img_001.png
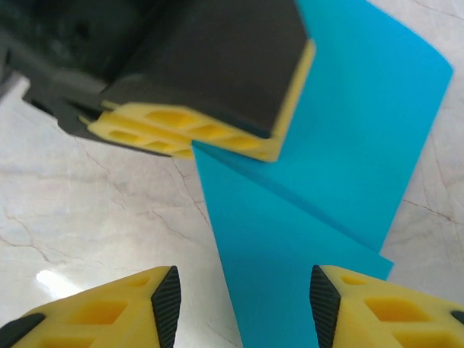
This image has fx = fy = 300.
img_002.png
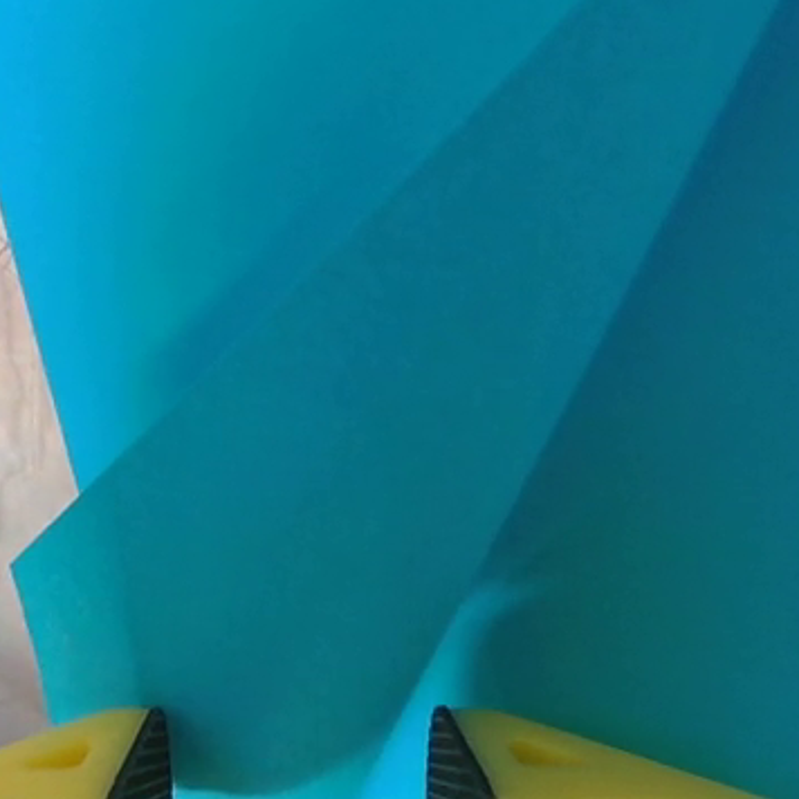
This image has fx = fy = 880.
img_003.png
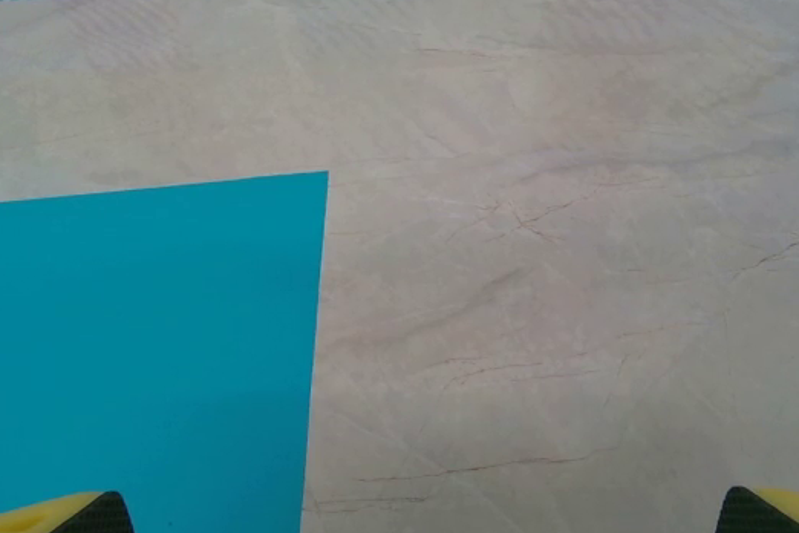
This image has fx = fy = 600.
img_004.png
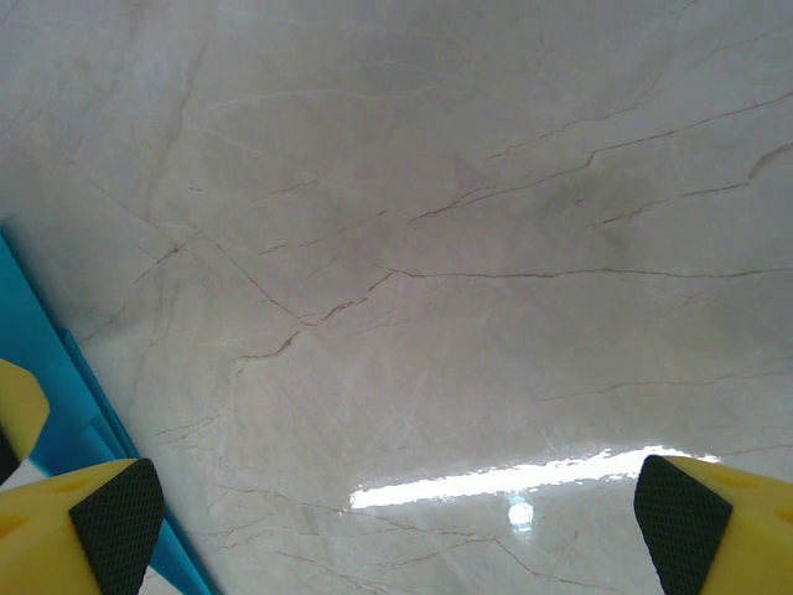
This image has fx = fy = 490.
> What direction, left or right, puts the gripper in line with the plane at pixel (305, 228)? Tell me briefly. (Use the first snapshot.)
Right for the plane at pixel (305, 228).
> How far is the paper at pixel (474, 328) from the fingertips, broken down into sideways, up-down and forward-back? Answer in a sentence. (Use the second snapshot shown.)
Go 15 millimetres to the right, 46 millimetres up and 3 millimetres forward.
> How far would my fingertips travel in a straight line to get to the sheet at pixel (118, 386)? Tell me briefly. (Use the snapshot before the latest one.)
Close to 142 millimetres.
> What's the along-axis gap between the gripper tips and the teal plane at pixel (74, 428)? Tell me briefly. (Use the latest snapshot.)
The teal plane at pixel (74, 428): 80 millimetres.
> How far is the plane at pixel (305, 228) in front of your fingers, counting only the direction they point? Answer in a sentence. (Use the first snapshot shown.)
I'd say 33 millimetres.
